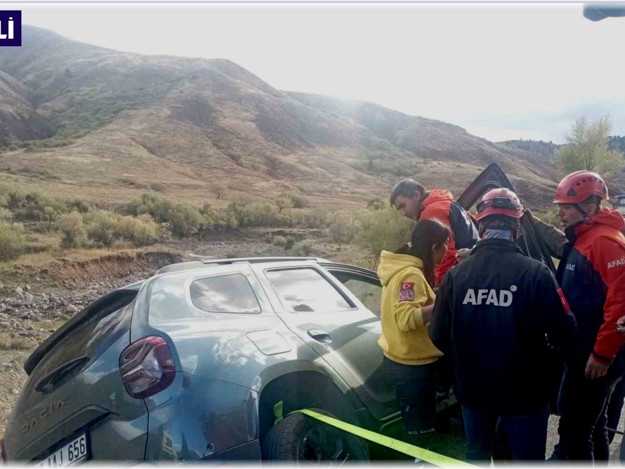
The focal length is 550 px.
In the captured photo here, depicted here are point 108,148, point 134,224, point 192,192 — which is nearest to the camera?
point 134,224

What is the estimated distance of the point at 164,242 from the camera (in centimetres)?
2226

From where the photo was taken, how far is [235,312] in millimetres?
3026

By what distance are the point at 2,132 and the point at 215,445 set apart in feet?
227

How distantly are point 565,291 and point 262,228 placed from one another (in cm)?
2502

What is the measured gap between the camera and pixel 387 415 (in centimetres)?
329

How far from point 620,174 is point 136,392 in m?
39.1

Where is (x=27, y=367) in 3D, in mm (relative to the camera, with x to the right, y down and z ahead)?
(-1767, 821, 3415)

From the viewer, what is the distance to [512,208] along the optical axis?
2579mm

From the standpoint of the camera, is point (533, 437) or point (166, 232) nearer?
point (533, 437)

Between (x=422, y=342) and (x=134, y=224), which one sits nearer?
(x=422, y=342)

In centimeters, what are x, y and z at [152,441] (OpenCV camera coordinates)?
(-69, 89, 237)

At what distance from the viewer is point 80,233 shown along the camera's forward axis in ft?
63.3

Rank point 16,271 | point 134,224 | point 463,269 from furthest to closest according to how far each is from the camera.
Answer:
point 134,224 → point 16,271 → point 463,269

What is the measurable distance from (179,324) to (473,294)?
140 centimetres

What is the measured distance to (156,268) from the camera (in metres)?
17.9

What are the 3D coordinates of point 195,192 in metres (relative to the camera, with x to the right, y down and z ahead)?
(-9.21, -3.33, 43.41)

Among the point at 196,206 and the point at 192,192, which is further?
the point at 192,192

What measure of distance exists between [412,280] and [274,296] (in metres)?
0.85

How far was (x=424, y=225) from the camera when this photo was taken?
3.07m

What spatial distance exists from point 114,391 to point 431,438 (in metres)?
1.75

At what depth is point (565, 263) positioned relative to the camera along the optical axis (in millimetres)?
3070

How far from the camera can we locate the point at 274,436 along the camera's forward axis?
8.65 ft
